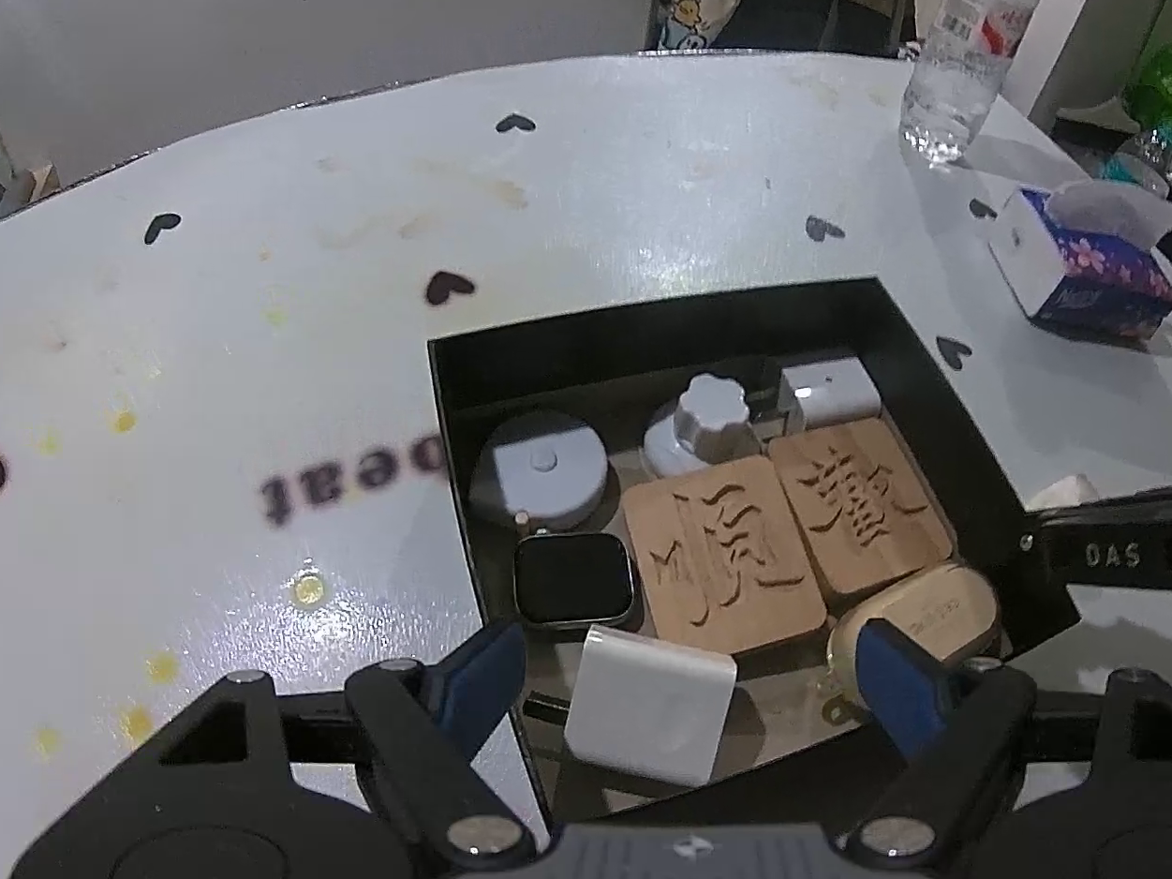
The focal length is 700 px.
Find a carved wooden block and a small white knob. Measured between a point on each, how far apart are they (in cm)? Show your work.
Carved wooden block: at (726, 573), depth ~ 26.2 cm
Small white knob: at (710, 421), depth ~ 27.9 cm
Difference in the image plane ~ 5.8 cm
Depth difference = 27.9 - 26.2 = 1.7 cm
Distance = sqrt(difference in the image plane**2 + depth difference**2) = sqrt(5.8**2 + 1.7**2) = 6.0 cm
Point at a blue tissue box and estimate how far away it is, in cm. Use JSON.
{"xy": [1069, 276], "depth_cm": 37.5}
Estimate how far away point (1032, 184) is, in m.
0.53
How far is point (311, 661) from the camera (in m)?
0.23
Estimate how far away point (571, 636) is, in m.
0.26
